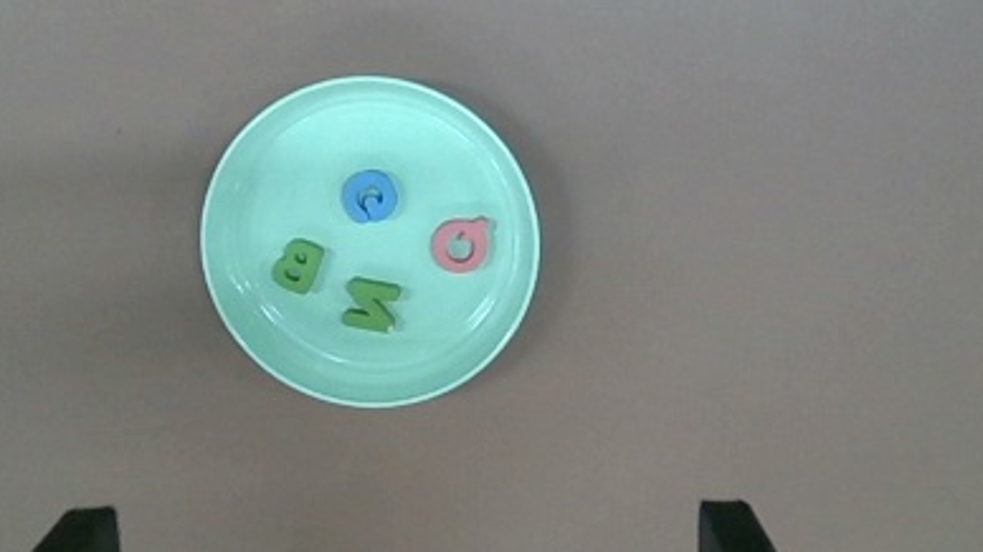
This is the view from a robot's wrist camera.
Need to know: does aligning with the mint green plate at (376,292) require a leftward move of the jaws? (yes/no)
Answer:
Yes.
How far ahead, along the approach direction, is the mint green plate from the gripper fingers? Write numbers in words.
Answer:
Forty-three centimetres.
